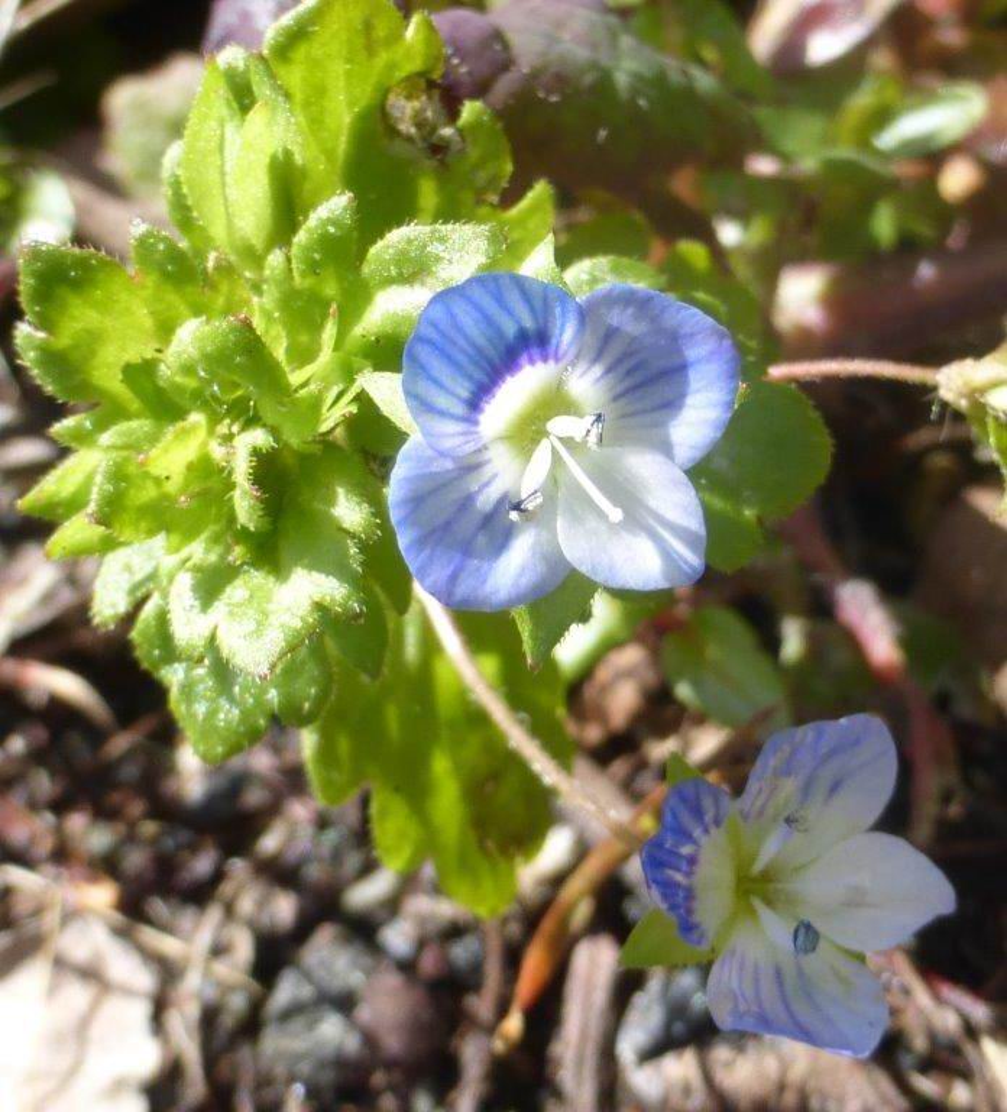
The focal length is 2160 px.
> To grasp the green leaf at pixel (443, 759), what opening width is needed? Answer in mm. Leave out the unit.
8
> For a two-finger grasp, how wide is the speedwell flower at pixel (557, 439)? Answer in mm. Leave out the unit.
10
